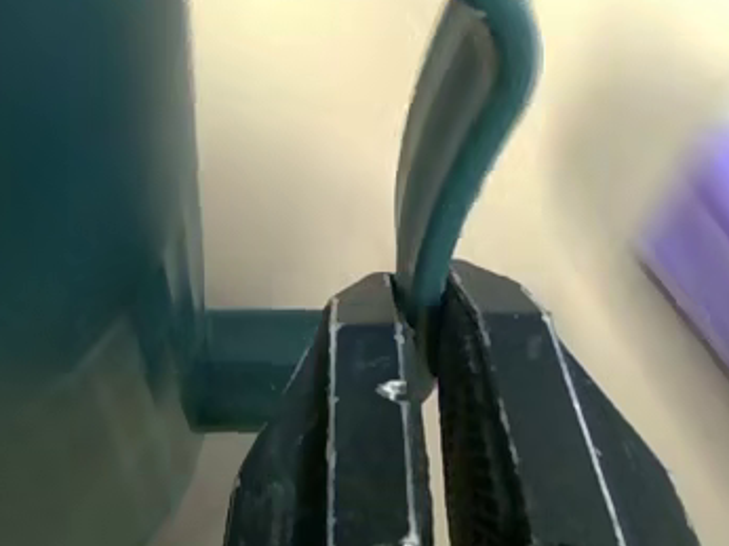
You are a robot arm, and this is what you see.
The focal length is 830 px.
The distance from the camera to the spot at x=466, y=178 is 76 mm.
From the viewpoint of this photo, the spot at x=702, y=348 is 148 mm away.
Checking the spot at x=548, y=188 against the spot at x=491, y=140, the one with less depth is the spot at x=491, y=140.
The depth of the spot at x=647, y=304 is 152 mm.
